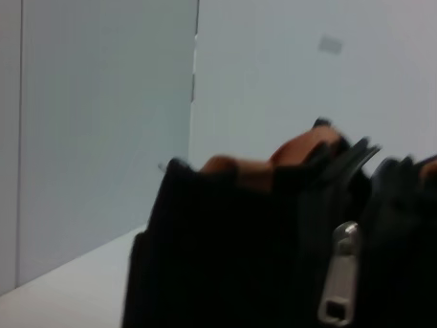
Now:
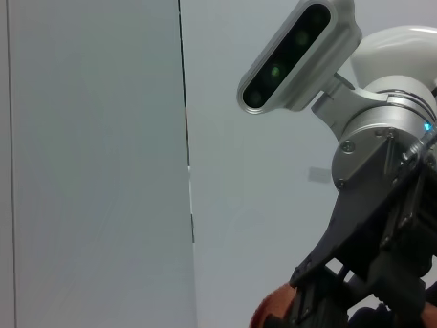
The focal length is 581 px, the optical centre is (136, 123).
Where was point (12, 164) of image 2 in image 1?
out of view
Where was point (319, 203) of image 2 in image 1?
[321, 64]
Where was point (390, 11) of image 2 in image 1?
out of view
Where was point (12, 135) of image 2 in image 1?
out of view
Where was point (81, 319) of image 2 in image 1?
[75, 150]
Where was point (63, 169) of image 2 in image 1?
out of view
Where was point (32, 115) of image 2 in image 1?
out of view
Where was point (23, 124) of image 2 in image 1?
out of view
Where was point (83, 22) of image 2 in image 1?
out of view
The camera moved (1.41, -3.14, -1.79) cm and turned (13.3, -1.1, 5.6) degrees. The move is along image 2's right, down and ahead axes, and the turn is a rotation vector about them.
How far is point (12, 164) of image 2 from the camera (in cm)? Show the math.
Match in image 1: out of view, so can't triangulate
Depth ~ 57.3 cm
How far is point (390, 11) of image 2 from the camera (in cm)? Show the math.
Match in image 1: out of view, so can't triangulate
Depth ~ 79.0 cm
